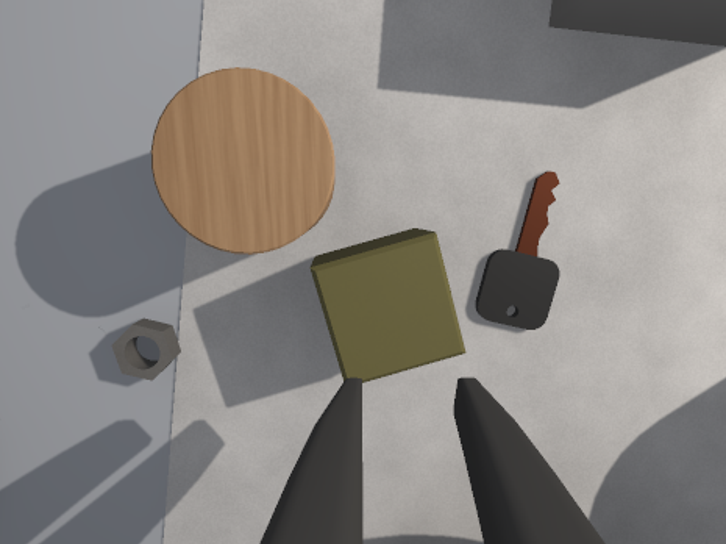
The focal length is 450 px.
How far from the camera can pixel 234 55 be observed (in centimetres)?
13.5

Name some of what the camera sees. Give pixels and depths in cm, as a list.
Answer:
- nut [133, 355]: 14.1 cm
- key [522, 269]: 14.6 cm
- cube [387, 305]: 11.4 cm
- cylinder [242, 161]: 9.6 cm

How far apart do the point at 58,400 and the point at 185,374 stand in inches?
1.65

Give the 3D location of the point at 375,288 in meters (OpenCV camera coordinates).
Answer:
(0.003, 0.004, 0.113)

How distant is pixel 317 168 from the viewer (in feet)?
0.320

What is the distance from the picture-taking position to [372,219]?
0.144 meters

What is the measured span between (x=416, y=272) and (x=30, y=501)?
152 mm

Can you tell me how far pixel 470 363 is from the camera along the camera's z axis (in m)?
0.153

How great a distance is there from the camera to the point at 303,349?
14.8 cm

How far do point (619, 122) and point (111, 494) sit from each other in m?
0.208

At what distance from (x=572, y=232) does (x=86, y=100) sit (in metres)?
0.157

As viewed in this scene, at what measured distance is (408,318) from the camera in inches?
4.53

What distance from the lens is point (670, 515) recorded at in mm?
165

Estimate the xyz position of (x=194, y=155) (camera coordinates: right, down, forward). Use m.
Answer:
(-0.036, -0.025, 0.096)

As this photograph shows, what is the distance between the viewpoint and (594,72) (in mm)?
143

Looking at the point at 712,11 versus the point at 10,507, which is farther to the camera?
the point at 10,507
